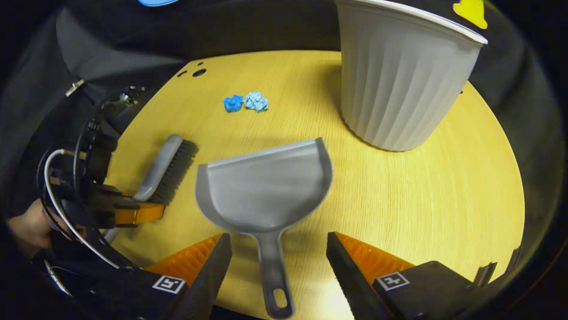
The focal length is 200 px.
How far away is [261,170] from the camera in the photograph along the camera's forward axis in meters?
0.301

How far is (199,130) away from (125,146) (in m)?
0.241

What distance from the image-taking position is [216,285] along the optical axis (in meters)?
0.095

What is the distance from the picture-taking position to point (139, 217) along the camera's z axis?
0.213 meters

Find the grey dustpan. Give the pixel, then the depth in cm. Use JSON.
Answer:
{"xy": [264, 189], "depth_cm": 28.3}

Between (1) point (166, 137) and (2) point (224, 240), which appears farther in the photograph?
(1) point (166, 137)

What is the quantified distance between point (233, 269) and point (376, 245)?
0.665 feet

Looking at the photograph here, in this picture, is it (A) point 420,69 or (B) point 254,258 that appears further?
(B) point 254,258

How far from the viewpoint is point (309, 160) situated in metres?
0.299

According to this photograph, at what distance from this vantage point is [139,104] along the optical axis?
679mm

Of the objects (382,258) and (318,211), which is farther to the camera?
(318,211)

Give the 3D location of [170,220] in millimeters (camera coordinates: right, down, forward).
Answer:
(-193, 120, 271)

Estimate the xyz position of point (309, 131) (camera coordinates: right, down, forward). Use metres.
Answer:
(0.048, -0.062, 0.356)

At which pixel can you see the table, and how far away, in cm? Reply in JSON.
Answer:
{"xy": [428, 198], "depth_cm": 24.4}

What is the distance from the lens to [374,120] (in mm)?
261

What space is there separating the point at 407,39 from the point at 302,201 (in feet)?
0.881

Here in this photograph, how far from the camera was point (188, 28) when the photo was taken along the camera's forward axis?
0.438 m

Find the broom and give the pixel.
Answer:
(167, 168)

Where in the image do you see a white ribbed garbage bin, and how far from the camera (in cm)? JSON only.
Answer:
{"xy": [401, 79], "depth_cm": 17.4}

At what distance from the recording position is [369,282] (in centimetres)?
7.5

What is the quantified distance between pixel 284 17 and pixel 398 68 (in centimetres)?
43.9
